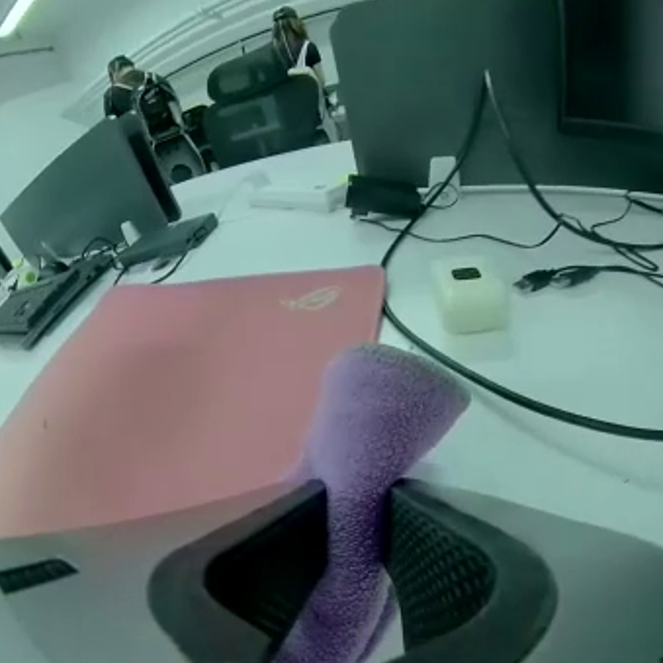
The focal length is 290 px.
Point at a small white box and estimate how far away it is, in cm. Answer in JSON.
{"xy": [478, 298], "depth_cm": 18.9}
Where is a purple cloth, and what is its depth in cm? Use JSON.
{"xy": [374, 407], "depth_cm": 10.0}
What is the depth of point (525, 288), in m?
0.23
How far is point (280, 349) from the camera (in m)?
0.23
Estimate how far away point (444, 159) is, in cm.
34.0
